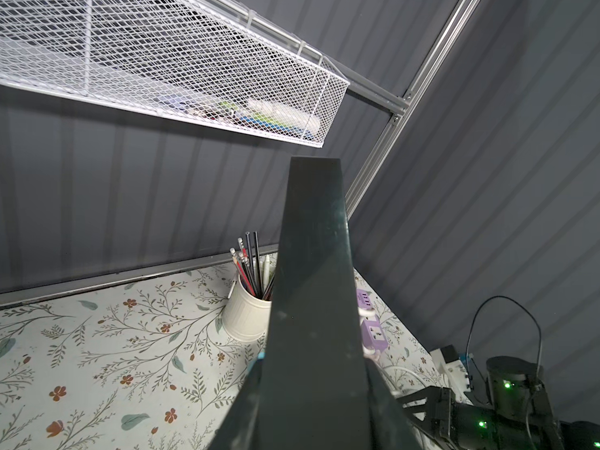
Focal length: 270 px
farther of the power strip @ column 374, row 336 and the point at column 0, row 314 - The power strip @ column 374, row 336
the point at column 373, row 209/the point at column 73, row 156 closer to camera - The point at column 73, row 156
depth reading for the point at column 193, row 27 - 13.0 inches
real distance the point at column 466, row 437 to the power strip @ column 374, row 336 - 10.7 inches
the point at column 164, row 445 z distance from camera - 14.7 inches
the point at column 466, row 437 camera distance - 14.9 inches
